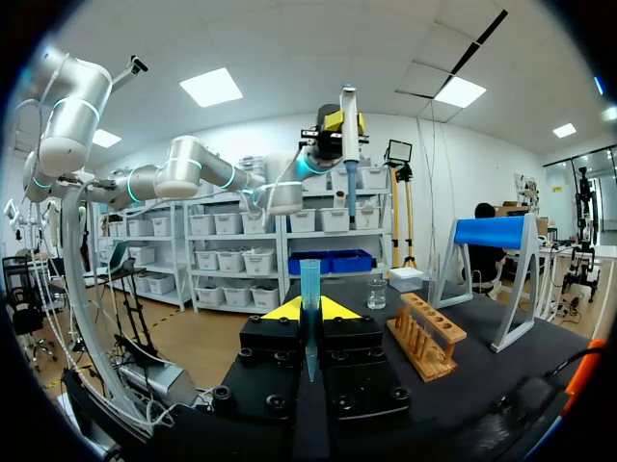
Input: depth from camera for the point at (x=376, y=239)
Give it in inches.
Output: 100.4 in.
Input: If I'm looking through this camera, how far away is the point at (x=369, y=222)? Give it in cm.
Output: 203.3 cm.
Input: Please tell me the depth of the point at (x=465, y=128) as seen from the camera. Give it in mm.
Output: 2544 mm.
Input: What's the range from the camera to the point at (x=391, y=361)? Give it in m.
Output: 0.306 m.
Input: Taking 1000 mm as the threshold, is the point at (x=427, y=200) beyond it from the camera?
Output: Yes.
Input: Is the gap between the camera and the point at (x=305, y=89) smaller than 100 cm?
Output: No.
